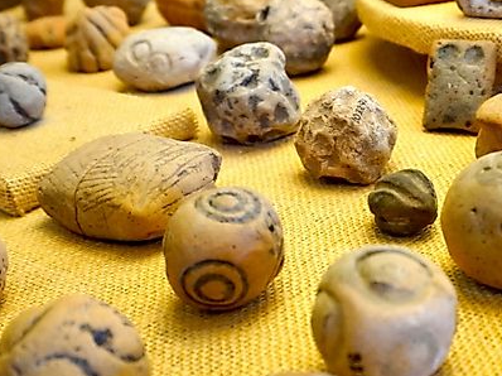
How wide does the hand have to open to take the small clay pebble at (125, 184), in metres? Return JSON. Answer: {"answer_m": 0.031}
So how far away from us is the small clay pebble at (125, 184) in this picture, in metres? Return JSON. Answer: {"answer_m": 0.350}
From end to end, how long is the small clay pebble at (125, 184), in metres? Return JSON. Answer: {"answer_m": 0.054}
